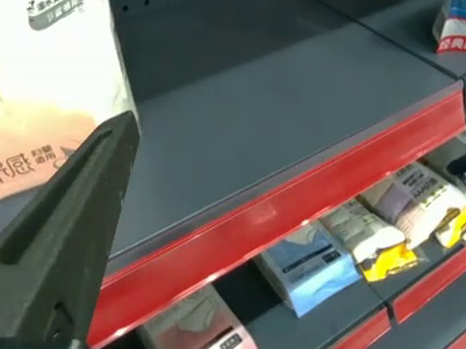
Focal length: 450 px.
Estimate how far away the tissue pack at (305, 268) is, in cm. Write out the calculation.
Real span ≈ 12.6 cm
Opposite edges: (275, 288), (341, 246)
Span in pixels = √((341 - 275)² + (288 - 246)²) = 78 px
Depth = focal length × real span / span in pixels = 450 × 12.6 / 78 = 72.7 cm
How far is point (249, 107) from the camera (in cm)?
38.9
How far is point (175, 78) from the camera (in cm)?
42.7
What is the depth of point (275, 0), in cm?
54.8
